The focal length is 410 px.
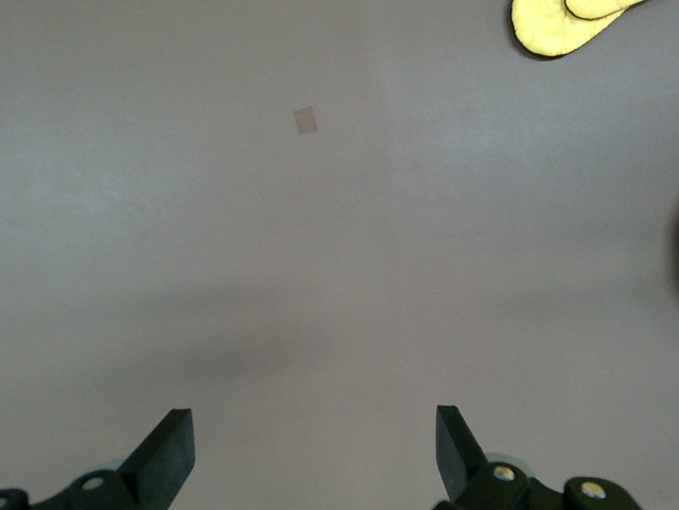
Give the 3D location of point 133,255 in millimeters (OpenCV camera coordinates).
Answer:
(-270, -5, 527)

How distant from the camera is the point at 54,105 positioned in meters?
0.501

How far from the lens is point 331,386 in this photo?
1.805 ft

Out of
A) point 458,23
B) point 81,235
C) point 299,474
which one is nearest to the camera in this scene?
point 458,23

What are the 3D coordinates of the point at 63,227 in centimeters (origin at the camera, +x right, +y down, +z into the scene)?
(-35.9, -4.1, 52.3)

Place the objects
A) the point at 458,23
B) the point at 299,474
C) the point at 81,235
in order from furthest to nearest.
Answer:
the point at 299,474, the point at 81,235, the point at 458,23

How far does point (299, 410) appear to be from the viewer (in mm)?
556

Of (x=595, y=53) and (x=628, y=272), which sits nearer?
(x=595, y=53)

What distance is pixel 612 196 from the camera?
1.680 ft

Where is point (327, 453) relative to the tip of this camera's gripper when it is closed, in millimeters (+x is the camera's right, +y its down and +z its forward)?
(-11, 204, 400)

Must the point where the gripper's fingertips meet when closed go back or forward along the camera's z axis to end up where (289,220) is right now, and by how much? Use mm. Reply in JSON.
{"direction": "forward", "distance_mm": 354}

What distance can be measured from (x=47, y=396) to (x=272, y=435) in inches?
12.24

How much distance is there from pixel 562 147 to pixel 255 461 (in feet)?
1.897

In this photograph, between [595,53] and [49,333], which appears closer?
[595,53]

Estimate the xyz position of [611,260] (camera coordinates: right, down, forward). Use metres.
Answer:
(0.345, 0.001, 0.524)

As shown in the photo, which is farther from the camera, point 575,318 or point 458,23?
point 575,318

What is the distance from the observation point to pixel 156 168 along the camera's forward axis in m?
0.511

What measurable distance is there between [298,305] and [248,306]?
0.065 meters

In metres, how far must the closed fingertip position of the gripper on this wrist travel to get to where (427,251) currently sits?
0.385

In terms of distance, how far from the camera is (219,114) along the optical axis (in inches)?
19.74

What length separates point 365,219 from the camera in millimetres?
518

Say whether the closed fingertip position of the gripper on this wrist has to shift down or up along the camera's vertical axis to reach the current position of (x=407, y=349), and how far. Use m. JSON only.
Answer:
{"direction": "down", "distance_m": 0.055}

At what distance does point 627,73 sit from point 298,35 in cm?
39.9

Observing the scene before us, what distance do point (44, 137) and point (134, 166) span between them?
0.382ft

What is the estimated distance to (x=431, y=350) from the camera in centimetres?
54.2

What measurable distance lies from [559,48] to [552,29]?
0.076 ft

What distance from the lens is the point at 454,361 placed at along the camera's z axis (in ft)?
1.785
